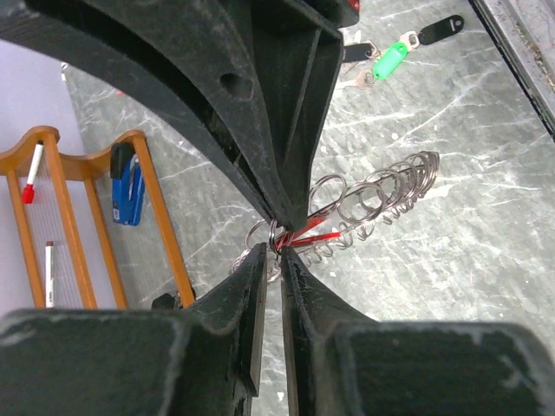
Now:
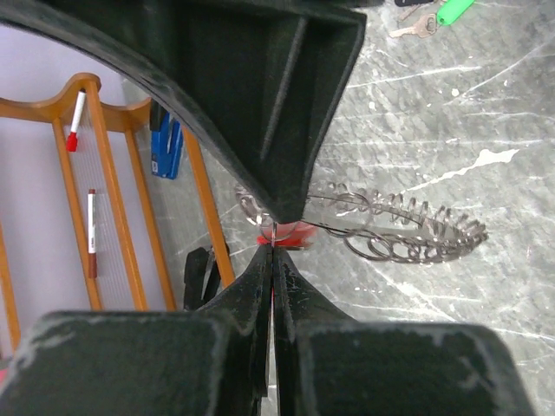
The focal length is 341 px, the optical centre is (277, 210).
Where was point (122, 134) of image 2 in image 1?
[82, 183]
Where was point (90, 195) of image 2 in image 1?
[48, 247]
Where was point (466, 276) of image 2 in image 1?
[420, 302]
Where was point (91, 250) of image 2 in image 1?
[49, 305]
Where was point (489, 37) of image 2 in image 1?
[418, 89]
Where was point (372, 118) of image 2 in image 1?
[324, 160]
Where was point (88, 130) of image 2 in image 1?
[46, 181]
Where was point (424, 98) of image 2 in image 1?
[369, 141]
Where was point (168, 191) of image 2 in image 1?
[131, 238]
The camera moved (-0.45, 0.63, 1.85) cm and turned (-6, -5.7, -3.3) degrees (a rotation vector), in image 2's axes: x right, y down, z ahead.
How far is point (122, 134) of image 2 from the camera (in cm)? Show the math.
Same point in image 1: (82, 183)
Lens distortion: small
With the camera's turn undone = (82, 183) rotated by (6, 5.7, 3.3) degrees = (125, 139)
Disparity in y = 139 - 134 = 5 px, too small to triangulate
Depth: about 70.7 cm
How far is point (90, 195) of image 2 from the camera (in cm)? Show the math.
Same point in image 1: (48, 247)
Lens distortion: small
With the camera's turn undone = (48, 247) rotated by (6, 5.7, 3.3) degrees = (94, 199)
Disparity in x = 94 - 90 = 4 px, too small to triangulate
Depth: about 52.4 cm
